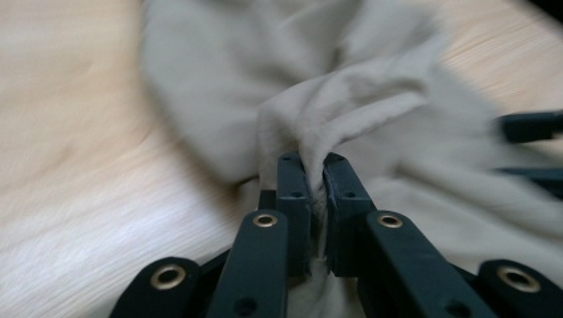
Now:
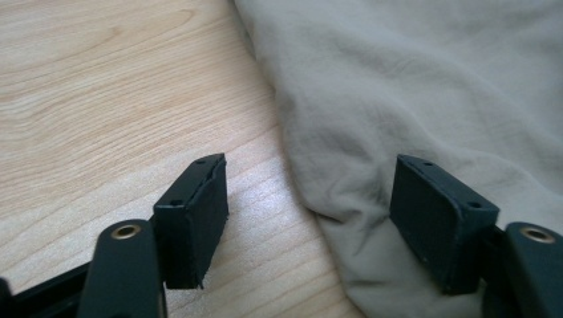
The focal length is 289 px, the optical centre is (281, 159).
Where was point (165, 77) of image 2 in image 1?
[122, 214]
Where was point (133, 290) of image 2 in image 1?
on the gripper
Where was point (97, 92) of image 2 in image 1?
[50, 235]
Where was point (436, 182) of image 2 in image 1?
on the gripper
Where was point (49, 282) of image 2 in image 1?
on the gripper
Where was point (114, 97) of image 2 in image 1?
[69, 241]
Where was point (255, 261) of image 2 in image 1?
out of view
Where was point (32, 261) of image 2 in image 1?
out of view
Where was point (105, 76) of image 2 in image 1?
[58, 214]
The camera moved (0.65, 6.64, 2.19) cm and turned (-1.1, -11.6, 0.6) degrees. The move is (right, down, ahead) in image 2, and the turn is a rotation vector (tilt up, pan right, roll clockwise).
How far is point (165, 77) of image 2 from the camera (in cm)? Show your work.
Same point in image 1: (122, 214)
Lens distortion: small
Without the rotation = (122, 214) rotated by (1.1, 11.6, -0.6) degrees = (192, 205)
Parallax in y = 205 − 77 = 128 px
Pixels from centre = 205 − 159 = 46 px
Depth = (focal length × move down − pixels from centre × move ahead) ÷ parallax = (289 × 6.64 − 46 × 2.19) ÷ 128 = (1918.96 − 100.74) ÷ 128 = 1818.22 ÷ 128 = 14.2 cm
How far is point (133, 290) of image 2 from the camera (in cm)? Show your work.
Same point in image 1: it moves with the camera, so can't triangulate
Depth ≈ 4.9 cm
